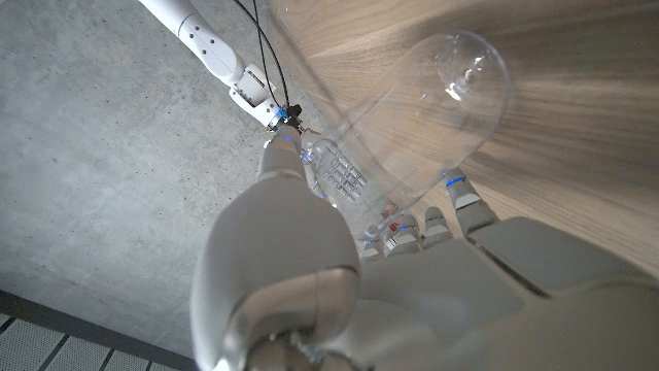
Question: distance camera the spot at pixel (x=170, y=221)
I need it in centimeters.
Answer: 104.7

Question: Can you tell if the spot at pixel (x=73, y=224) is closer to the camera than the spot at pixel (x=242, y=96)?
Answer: No.

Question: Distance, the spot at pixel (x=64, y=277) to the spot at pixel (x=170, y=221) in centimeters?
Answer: 51.2

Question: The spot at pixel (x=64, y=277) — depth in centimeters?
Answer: 102.2

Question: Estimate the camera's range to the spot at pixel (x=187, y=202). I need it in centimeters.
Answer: 103.6

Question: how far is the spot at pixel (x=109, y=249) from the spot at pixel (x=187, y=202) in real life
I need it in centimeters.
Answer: 39.8

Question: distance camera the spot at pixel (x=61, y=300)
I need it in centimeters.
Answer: 105.5

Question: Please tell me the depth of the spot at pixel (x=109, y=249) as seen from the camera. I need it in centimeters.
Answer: 102.7

